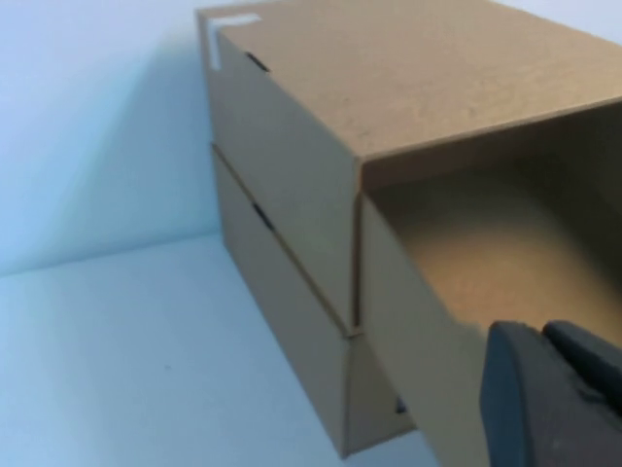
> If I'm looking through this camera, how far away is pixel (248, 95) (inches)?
It's roughly 19.0 inches from the lens.
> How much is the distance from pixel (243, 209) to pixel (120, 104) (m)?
My estimate is 0.180 metres.
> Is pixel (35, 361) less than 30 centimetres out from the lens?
no
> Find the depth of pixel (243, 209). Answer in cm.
59.1 centimetres or so.
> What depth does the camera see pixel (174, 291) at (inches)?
Looks like 26.3 inches.
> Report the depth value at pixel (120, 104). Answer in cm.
About 62.9 centimetres from the camera.
